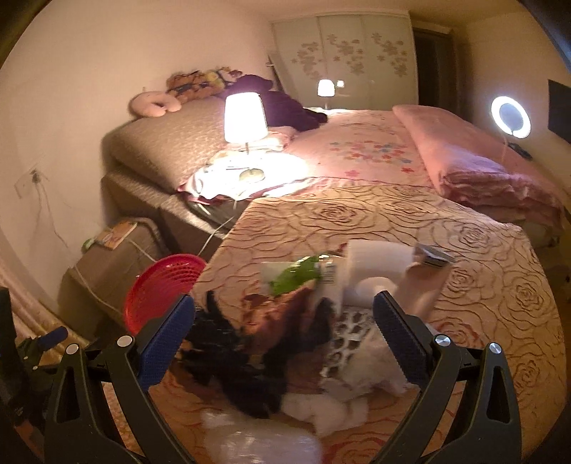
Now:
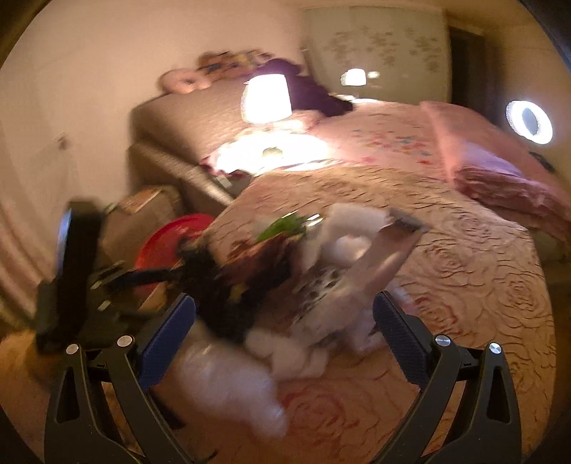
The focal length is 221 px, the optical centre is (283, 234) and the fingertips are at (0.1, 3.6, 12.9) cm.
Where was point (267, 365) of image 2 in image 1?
[308, 429]
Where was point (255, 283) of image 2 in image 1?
[282, 344]
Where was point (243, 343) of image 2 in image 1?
[278, 410]
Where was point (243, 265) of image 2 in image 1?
[268, 329]
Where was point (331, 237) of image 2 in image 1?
[352, 279]
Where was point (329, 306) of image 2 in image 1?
[368, 359]
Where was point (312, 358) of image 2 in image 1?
[352, 410]
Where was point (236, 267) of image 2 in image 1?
[261, 333]
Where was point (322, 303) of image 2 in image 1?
[359, 356]
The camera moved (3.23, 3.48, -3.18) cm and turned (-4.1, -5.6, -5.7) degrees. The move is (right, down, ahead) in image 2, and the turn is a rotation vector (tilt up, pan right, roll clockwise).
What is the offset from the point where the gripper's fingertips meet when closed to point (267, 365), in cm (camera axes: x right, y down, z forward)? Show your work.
Match in image 1: (308, 429)
Lens distortion: too large to triangulate
Depth: about 17.7 cm
Right of the camera: about -1.5 cm
Down from the camera: about 12.0 cm
From the fingertips = (right, down, depth) - fingertips = (-1.5, 12.0, 17.7) - (0.1, 3.6, 12.9) = (-1.6, 8.4, 4.8) cm
If I closed now, would that point be between the fingertips? no
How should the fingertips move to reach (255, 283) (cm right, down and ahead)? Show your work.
Match in image 1: (282, 344)
Lens distortion: too large to triangulate
Depth: about 20.9 cm
Right of the camera = (x - centre x) * depth / focal length = (255 - 283) * 20.9 / 221 = -2.6 cm
Down from the camera = (y - centre y) * depth / focal length = (283 - 234) * 20.9 / 221 = 4.6 cm
From the fingertips = (right, down, depth) - fingertips = (-2.6, 4.6, 20.9) - (0.1, 3.6, 12.9) = (-2.7, 1.0, 8.0) cm
If I closed now, would that point be between the fingertips? no
